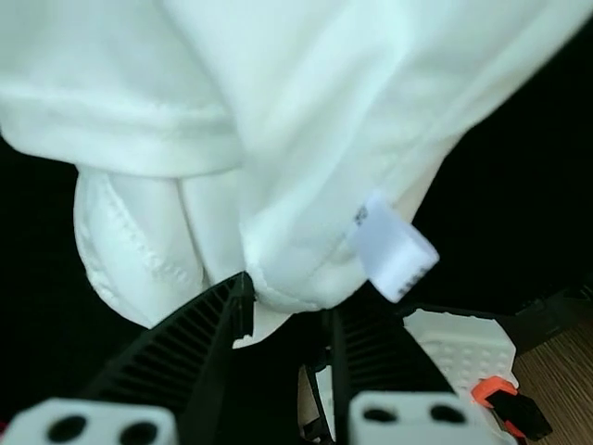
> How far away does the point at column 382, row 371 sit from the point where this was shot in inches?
It's roughly 3.6 inches from the lens.
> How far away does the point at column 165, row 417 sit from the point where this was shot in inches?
It's roughly 3.0 inches from the lens.
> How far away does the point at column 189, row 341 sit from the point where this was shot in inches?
It's roughly 3.9 inches from the lens.
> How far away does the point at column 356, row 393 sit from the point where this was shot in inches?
It's roughly 3.3 inches from the lens.
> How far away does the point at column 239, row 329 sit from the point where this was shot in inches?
It's roughly 4.7 inches from the lens.
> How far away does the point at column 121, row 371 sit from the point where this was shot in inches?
It's roughly 3.5 inches from the lens.
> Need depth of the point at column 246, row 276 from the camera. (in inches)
5.1 inches.
